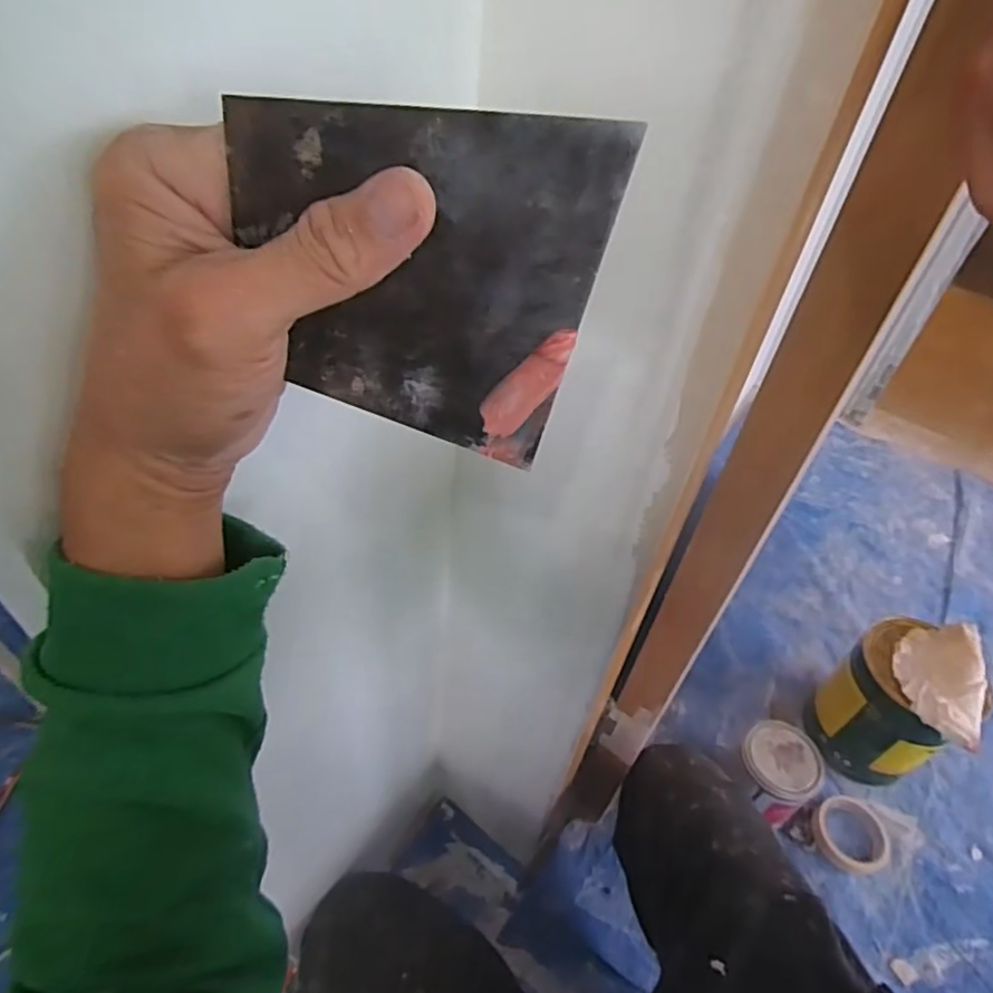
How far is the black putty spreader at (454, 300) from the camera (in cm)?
18.4
